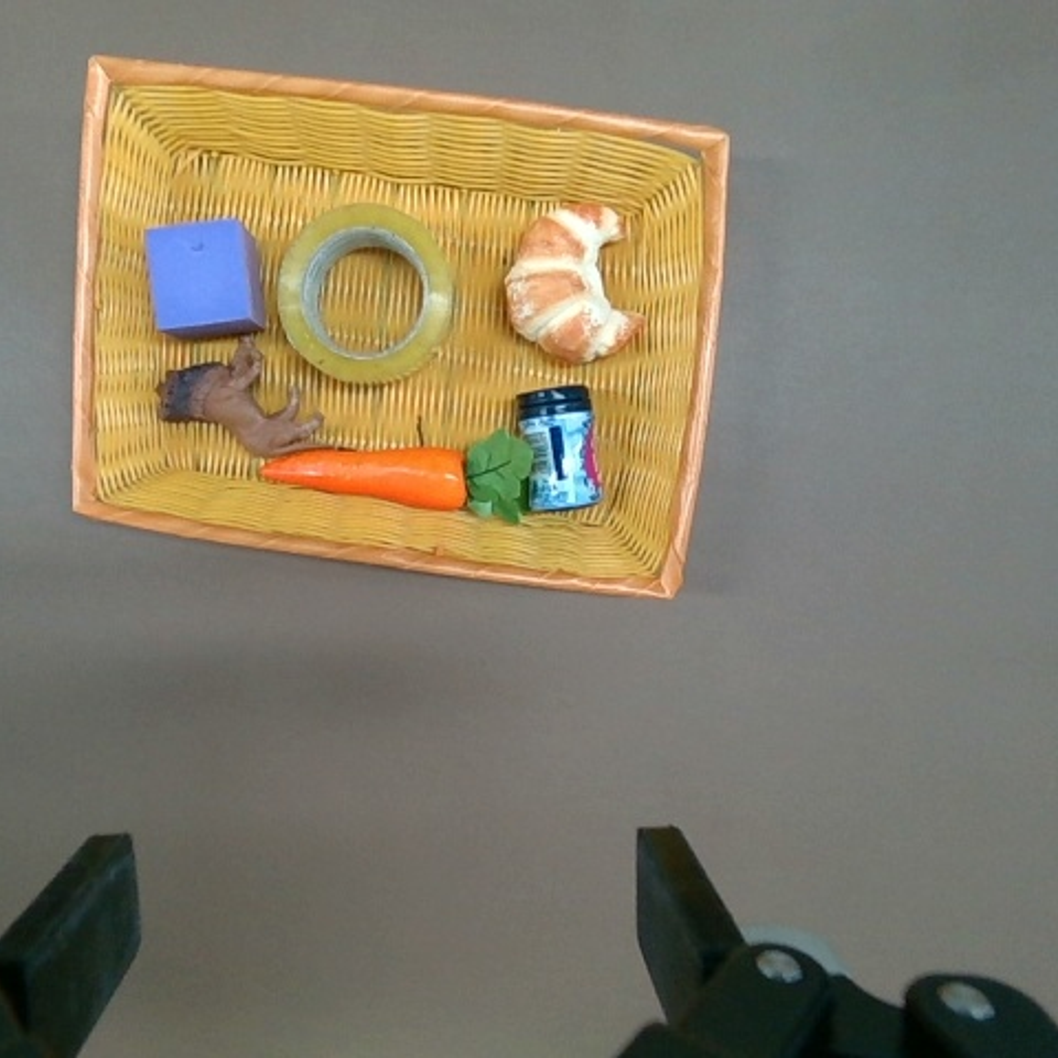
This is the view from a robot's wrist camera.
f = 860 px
[request] Would the tray at x=184, y=142 appear on the right or left if this photo were shown unmirrored?
[reply] left
[request] If the tape started tipping sideways toward the croissant, which side of the tape, right or left as the camera sees it, would need a brace?
[reply] right
[request] Claim one: the tape sits left of the croissant. Claim two: the tape sits right of the croissant. Which claim is true, the first claim or the second claim?
[reply] the first claim
[request] Which would use up more space in a suitcase: the tape or the tray at x=184, y=142?
[reply] the tray
[request] In the sentence 'the tray at x=184, y=142 is ___ than the tape', which word makes the sentence false, smaller or bigger?
[reply] smaller
